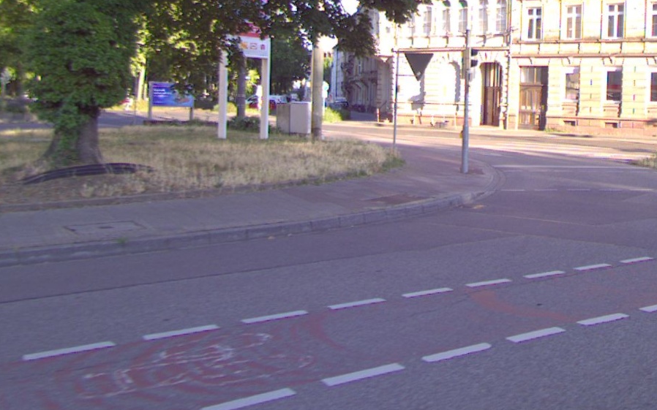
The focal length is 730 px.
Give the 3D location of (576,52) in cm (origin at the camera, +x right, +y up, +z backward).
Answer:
(1449, 854, -4041)

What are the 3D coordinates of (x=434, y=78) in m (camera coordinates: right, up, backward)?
(6.94, 8.03, -47.37)

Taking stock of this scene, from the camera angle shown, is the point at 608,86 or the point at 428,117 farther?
the point at 428,117

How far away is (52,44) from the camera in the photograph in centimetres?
1177

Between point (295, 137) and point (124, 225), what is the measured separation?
14985 mm

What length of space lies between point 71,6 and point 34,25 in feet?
2.06

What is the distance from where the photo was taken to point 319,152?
18.1m

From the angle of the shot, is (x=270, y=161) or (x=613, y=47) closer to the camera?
(x=270, y=161)

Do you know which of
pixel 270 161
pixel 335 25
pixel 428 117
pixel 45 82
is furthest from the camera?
pixel 428 117

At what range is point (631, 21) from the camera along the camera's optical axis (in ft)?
125

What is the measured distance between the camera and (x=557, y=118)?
137 feet

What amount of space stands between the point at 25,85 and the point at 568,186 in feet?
33.5

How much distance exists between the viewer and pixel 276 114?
93.8 ft

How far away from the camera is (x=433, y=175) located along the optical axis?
16059 mm

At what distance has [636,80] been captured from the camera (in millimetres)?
38265

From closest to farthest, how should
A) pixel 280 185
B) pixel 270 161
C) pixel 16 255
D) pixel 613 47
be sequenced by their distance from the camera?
pixel 16 255
pixel 280 185
pixel 270 161
pixel 613 47

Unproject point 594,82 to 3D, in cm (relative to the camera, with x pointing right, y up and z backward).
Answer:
(1534, 676, -3995)

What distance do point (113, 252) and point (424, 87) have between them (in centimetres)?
4114

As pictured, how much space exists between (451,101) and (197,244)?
39402 millimetres

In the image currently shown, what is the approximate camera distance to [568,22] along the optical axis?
4131 cm

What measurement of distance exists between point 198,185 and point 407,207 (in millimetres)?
3315

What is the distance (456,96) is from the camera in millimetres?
46753

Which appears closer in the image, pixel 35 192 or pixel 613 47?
pixel 35 192
